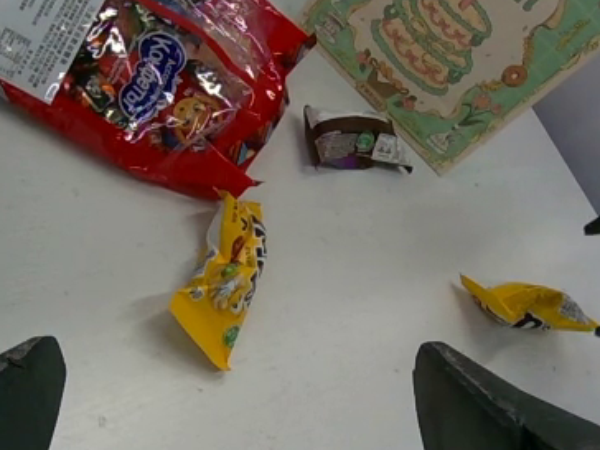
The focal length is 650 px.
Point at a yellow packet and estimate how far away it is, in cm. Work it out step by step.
Position in the image: (210, 307)
Endpoints: (196, 271), (254, 291)
Size in pixels = sqrt((254 - 196)^2 + (291 - 271)^2) = 61 px
True size ≈ 3.9 cm
Depth = focal length * true size / size in pixels = 650 * 3.9 / 61 = 41.6 cm
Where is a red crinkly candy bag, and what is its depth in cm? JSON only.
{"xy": [111, 27], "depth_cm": 43.0}
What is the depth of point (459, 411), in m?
0.115
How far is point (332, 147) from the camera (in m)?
0.530
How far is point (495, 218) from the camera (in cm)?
65.1
